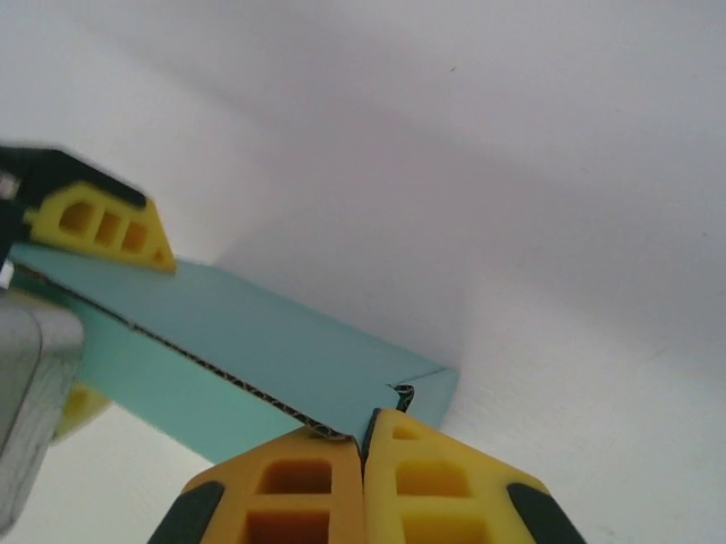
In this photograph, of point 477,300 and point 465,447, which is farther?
point 477,300

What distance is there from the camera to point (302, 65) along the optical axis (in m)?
0.258

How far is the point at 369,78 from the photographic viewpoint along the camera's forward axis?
0.798 ft

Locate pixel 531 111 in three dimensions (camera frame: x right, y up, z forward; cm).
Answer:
(8.0, 7.7, 21.3)

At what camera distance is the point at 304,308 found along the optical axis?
22.5 centimetres

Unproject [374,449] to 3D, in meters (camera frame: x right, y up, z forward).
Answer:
(0.002, -0.030, 0.074)

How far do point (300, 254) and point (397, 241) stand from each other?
0.178 feet

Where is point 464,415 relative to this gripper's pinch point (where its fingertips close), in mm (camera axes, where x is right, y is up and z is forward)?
(44, -30, 109)

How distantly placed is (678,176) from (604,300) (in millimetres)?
63

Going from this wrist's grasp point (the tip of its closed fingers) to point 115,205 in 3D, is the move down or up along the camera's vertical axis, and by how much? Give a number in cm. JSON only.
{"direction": "up", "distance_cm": 5.9}

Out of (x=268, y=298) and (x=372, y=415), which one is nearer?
(x=372, y=415)

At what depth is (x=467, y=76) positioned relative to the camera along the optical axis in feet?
0.740

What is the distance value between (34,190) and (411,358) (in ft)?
0.500

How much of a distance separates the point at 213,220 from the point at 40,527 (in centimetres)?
21.4

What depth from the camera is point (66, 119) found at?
314mm

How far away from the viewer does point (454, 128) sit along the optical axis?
22.4cm

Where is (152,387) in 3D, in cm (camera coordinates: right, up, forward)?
(-4.9, -2.7, 10.1)

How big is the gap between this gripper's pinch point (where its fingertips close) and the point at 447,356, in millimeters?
121

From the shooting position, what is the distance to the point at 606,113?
0.202 metres

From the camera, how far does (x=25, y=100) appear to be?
13.03 inches

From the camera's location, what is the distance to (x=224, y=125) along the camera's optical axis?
0.269 metres

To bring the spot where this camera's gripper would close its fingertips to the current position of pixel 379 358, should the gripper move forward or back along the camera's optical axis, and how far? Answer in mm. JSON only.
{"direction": "forward", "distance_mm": 78}

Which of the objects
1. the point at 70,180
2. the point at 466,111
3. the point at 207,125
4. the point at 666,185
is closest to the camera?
the point at 70,180

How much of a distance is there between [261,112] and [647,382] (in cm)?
24.1

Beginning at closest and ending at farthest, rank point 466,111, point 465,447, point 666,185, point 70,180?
point 465,447, point 70,180, point 666,185, point 466,111

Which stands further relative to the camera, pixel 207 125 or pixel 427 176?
pixel 207 125
